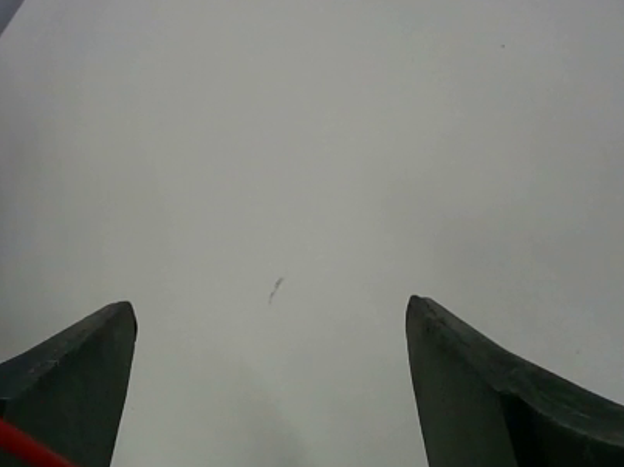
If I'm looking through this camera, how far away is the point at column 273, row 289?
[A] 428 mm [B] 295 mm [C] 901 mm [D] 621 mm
[B]
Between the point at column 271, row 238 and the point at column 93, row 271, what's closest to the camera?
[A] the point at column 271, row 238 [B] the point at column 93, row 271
[A]
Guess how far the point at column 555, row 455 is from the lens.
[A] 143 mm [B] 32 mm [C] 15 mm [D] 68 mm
[D]
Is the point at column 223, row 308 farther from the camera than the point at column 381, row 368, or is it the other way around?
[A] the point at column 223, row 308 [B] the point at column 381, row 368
[A]
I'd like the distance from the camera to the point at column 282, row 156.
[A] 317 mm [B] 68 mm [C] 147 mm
[A]
